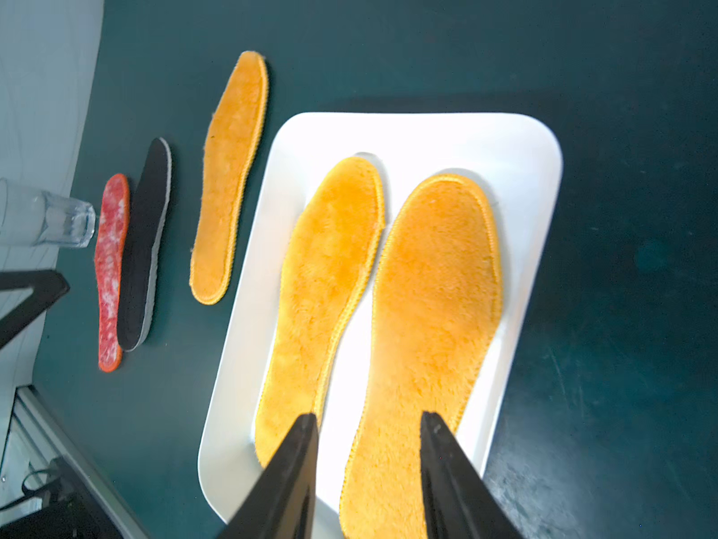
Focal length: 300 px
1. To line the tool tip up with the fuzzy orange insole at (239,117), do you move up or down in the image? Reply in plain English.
Up, in its own frame.
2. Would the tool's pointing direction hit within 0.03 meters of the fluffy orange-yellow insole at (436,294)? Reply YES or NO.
NO.
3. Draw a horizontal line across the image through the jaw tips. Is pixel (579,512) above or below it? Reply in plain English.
Pixel (579,512) appears below the jaw tips in the image.
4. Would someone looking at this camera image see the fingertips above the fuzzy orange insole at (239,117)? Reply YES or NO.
NO.
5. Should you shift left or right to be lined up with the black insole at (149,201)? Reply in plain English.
Left!
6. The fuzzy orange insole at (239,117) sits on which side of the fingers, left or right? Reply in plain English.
Left for the fuzzy orange insole at (239,117).
